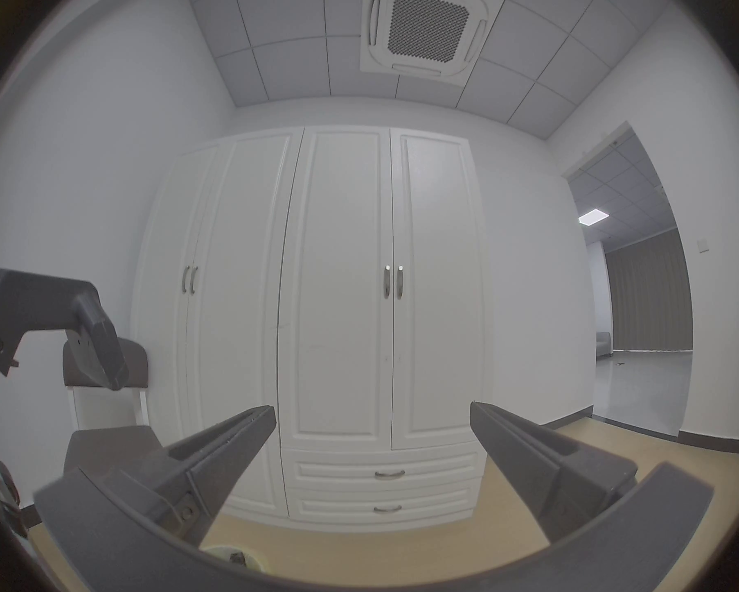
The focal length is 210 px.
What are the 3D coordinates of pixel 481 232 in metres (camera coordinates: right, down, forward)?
(0.453, -0.259, 0.787)

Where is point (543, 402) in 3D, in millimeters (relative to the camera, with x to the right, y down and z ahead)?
(1334, 798, 1228)

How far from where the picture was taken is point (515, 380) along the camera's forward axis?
1.240 metres

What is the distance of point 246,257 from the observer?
2.346 ft

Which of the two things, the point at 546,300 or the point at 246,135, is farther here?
the point at 546,300

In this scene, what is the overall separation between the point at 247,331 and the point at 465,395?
0.819m

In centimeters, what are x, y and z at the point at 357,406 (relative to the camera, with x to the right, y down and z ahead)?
(-4.0, 37.3, 66.8)

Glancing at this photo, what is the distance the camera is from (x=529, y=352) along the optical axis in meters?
1.269

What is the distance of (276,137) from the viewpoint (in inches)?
31.62

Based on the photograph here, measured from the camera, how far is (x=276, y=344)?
0.679 meters

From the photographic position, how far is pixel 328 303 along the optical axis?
0.712m

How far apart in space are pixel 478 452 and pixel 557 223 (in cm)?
190.6

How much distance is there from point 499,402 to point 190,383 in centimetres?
172.8

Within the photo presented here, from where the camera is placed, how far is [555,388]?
124.5 cm

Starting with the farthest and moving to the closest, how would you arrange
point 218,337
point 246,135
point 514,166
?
1. point 514,166
2. point 246,135
3. point 218,337

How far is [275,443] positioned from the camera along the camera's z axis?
62.4 cm

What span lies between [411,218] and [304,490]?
1.113 metres

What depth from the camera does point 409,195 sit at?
789 mm

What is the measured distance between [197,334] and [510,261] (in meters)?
1.839

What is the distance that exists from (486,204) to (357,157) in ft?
3.611

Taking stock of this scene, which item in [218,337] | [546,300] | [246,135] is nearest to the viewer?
[218,337]

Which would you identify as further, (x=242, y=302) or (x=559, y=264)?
(x=559, y=264)

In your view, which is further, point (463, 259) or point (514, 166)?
point (514, 166)
